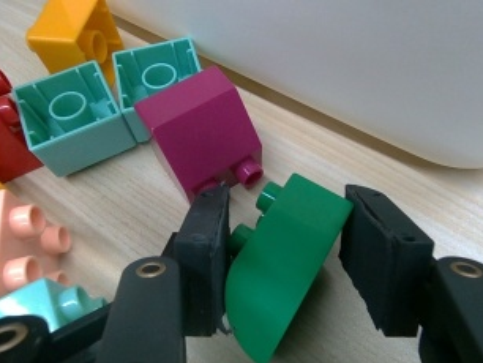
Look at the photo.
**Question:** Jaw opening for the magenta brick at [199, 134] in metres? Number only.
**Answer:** 0.031

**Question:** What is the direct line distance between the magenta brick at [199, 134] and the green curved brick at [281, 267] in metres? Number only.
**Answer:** 0.055

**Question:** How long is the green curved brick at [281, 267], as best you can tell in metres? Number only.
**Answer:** 0.040

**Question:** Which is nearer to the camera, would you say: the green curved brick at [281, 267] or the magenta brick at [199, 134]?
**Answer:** green curved brick

